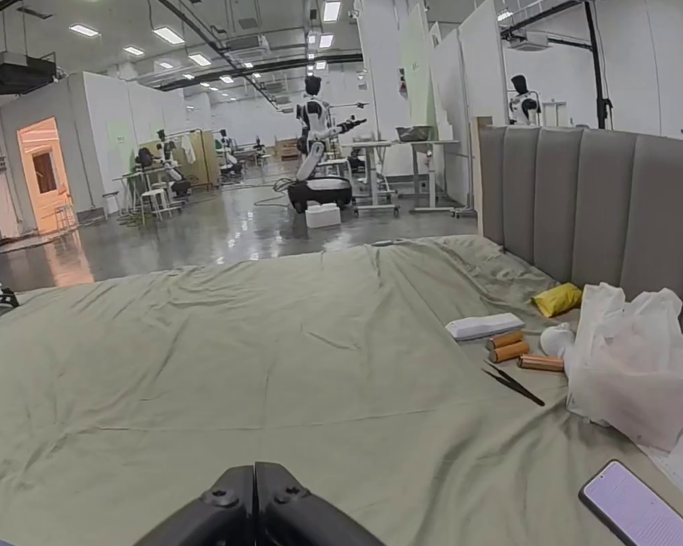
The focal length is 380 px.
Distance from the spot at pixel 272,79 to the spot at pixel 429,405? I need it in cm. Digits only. 773.4
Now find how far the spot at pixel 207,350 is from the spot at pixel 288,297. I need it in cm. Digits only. 25.8
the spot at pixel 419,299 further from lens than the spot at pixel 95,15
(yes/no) no
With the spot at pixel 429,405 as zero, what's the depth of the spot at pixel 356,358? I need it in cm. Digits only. 12.4
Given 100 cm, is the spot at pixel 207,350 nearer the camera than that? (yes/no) yes
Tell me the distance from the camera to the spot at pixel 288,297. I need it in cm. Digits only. 88.1
